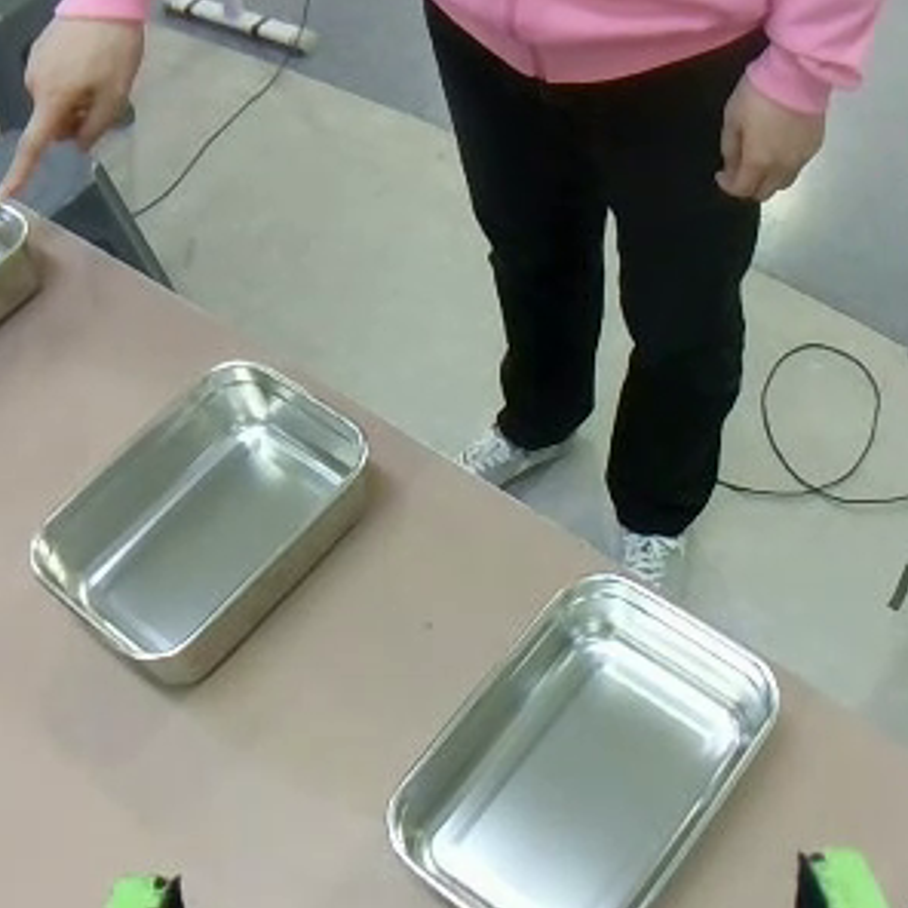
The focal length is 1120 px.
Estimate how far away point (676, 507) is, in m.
1.358
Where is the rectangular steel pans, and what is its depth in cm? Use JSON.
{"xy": [581, 765], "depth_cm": 57.4}
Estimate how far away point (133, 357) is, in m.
0.745
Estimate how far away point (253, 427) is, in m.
0.693
